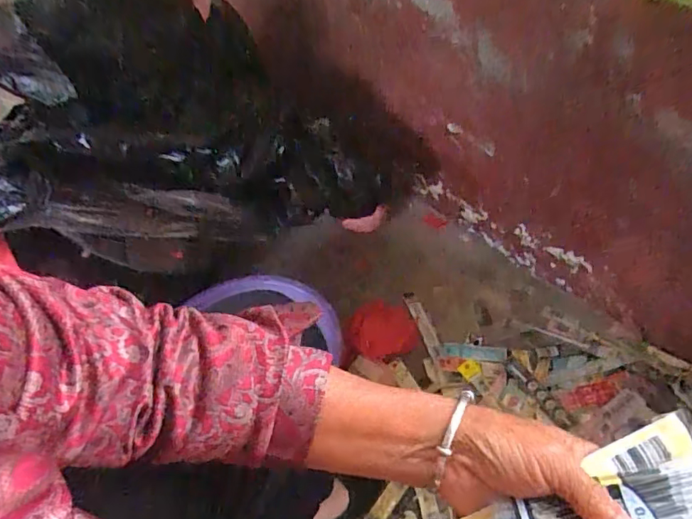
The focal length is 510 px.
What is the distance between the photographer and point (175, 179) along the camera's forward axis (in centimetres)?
78.7

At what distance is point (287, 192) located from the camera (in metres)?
0.82

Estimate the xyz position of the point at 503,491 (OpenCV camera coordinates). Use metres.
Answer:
(0.085, 0.125, 0.260)

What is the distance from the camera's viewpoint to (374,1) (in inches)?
33.36

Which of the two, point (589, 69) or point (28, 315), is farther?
point (589, 69)

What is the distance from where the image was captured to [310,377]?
300 millimetres

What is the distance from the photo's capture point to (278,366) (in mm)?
300

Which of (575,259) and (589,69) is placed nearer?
(589,69)

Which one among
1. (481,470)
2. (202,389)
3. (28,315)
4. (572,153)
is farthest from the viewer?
(572,153)

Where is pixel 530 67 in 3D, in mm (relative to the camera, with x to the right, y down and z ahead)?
(287, -296, 794)

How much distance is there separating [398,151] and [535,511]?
2.810 feet

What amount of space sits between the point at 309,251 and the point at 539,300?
1.547 feet

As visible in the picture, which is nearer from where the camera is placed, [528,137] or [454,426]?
[454,426]

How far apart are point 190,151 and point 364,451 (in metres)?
0.60

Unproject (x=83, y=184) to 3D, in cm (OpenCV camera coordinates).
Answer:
(-37.1, -10.4, 76.4)

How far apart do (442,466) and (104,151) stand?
67.9 cm

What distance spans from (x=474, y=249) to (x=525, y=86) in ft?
1.06

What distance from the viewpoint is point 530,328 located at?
0.84 m

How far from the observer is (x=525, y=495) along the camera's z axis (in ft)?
0.84

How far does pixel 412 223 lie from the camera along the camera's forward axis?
3.565 feet

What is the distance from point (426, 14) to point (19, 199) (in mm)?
654

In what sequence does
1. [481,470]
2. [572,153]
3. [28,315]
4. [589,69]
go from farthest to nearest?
[572,153], [589,69], [481,470], [28,315]

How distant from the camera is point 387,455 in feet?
0.94
